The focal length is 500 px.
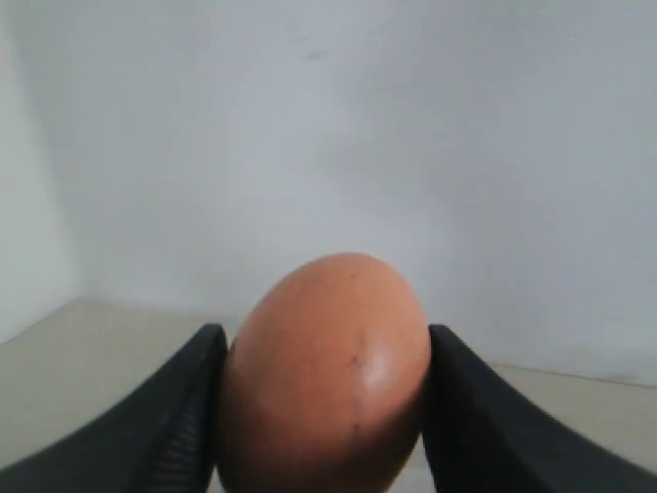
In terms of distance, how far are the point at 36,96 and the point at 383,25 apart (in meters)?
0.536

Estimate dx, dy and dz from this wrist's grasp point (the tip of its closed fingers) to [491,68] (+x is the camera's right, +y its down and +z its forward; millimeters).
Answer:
(135, -161, 297)

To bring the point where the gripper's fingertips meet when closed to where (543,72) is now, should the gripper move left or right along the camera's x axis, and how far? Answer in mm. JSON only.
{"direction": "right", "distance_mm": 170}

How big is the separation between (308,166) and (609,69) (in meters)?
0.289

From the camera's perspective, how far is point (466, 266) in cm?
49.9

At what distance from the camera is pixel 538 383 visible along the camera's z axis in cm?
46.8

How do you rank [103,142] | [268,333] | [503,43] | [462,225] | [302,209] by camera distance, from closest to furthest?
1. [268,333]
2. [503,43]
3. [462,225]
4. [302,209]
5. [103,142]

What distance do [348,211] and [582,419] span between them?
28.5 cm

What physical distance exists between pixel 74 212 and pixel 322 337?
0.774m

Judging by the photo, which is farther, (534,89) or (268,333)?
(534,89)

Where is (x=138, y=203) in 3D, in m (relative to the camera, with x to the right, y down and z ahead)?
(-0.260, -0.030, 0.700)

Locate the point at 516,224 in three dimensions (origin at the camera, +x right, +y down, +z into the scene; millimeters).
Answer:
(171, -1, 457)

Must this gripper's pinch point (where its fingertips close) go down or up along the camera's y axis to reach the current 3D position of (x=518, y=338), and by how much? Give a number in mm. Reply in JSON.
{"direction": "down", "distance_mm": 79}

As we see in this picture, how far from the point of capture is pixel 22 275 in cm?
74.8

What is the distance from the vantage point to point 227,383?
0.101 meters

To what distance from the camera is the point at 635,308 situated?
0.433m

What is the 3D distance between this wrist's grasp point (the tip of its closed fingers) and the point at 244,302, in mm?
581

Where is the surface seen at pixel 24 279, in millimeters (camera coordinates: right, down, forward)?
(-446, 80, 752)

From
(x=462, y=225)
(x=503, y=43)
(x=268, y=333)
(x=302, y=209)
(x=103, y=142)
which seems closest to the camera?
(x=268, y=333)

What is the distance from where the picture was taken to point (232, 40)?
0.522 meters

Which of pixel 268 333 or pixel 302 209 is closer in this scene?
pixel 268 333

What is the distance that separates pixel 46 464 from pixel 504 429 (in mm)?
63

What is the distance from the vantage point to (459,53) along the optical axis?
428mm

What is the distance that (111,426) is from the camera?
75 mm

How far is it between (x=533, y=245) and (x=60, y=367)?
1.947 feet

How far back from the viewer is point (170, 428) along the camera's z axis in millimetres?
79
